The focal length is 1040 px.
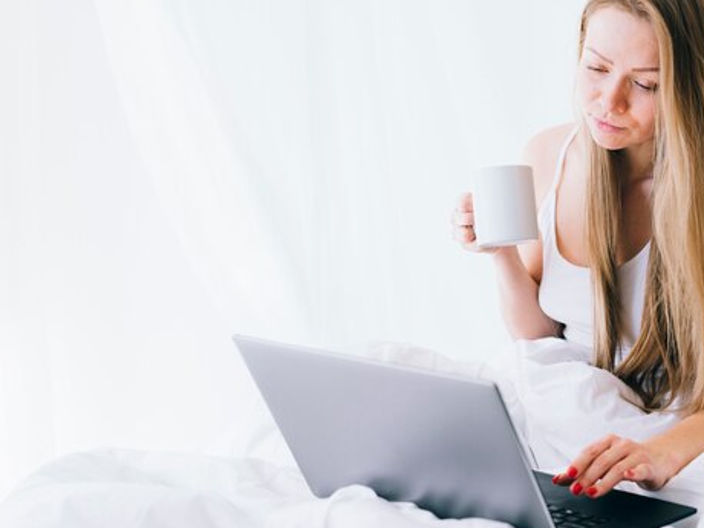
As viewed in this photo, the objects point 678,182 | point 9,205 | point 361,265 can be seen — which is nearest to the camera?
point 678,182

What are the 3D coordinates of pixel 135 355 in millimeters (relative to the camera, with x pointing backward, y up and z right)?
(-2738, -238, -562)

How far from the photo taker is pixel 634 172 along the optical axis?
1.84 meters

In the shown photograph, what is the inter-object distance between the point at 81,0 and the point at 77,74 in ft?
0.61

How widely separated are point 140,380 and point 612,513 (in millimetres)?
1815

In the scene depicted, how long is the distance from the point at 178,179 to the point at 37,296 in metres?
0.46

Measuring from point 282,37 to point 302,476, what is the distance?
171 centimetres

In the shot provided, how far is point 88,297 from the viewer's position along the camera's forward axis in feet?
8.74

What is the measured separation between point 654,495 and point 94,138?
73.2 inches

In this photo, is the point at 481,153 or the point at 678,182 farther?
the point at 481,153

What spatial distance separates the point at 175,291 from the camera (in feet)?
9.06

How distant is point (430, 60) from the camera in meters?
2.91

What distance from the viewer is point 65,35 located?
2642mm

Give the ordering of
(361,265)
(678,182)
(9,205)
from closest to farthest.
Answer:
(678,182) → (9,205) → (361,265)

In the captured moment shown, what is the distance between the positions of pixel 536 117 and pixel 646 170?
1.10m

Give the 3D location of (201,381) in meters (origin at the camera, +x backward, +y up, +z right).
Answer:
(-2.78, -0.31, -0.40)

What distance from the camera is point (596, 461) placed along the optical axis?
1.17 metres

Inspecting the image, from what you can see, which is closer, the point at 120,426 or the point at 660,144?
the point at 660,144

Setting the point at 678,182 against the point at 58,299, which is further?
the point at 58,299

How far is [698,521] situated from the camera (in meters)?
1.13

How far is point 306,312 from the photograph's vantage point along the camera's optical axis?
2.79 m

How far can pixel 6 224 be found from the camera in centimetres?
250

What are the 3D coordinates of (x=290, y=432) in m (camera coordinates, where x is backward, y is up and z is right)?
(-1.25, -0.20, -0.07)
